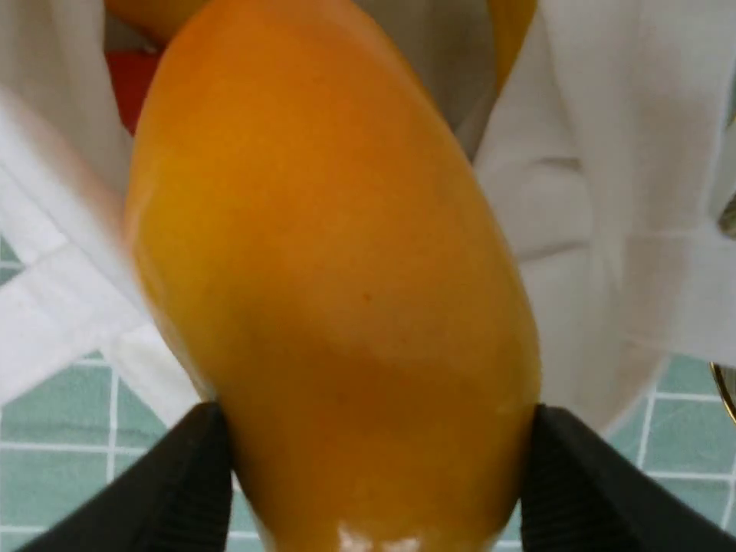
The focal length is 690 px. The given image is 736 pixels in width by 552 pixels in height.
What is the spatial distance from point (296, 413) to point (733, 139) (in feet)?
0.860

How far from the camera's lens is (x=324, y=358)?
0.091 m

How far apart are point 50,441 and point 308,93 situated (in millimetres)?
244

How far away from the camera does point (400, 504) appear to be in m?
0.093

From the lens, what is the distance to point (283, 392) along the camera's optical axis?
9.4 cm

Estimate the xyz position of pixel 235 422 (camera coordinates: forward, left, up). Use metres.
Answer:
(0.100, 0.019, -0.021)

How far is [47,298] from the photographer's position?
27.2 cm

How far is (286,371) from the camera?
93mm

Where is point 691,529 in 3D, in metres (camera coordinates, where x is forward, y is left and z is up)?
(0.072, -0.034, -0.026)

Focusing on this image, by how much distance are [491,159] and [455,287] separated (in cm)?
19.3

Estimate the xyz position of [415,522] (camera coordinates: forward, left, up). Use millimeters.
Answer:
(94, -6, -33)

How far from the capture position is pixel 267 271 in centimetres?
9.2

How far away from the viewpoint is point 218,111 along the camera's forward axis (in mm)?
97

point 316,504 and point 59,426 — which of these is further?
point 59,426

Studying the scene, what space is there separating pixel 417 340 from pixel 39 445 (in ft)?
0.814

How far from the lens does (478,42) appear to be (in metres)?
0.269

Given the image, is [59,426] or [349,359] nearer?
[349,359]

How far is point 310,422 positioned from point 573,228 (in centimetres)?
22.0

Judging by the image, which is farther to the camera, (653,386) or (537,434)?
(653,386)

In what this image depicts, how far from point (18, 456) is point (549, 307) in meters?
0.229

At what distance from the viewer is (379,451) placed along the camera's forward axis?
0.092m
